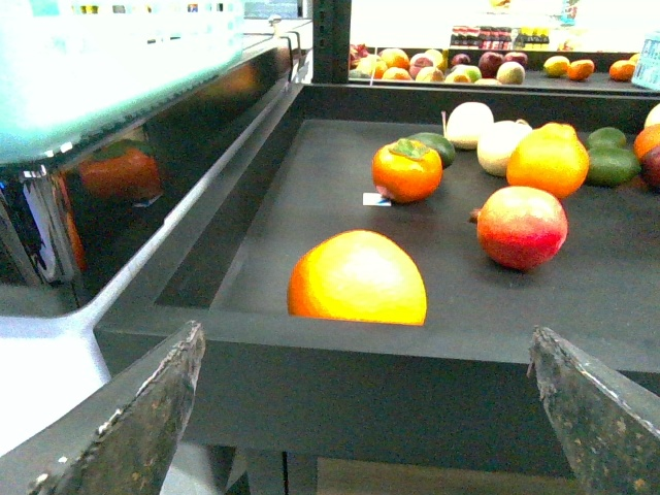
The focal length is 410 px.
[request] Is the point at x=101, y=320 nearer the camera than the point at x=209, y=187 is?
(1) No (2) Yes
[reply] 2
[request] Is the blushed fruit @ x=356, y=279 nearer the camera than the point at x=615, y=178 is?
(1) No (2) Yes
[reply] 2
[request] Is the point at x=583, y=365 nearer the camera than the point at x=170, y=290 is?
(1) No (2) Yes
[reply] 2
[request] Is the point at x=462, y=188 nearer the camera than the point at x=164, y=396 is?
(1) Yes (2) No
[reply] 2
